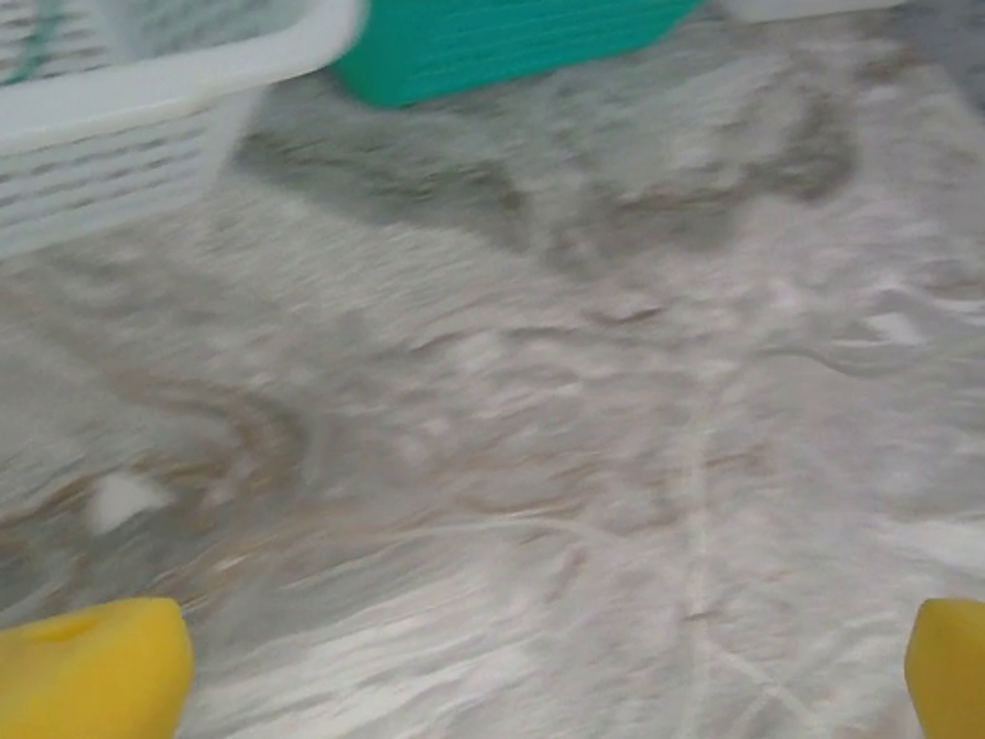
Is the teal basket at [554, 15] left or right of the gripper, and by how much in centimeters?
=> right: 0.3 cm
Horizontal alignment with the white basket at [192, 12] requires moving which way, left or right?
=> left
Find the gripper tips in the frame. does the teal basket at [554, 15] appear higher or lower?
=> higher
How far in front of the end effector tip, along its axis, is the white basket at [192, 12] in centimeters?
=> 21.6 cm
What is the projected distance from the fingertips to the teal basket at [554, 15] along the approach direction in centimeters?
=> 27.5 cm
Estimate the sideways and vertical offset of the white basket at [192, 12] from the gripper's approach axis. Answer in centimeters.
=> left: 12.5 cm, up: 7.3 cm
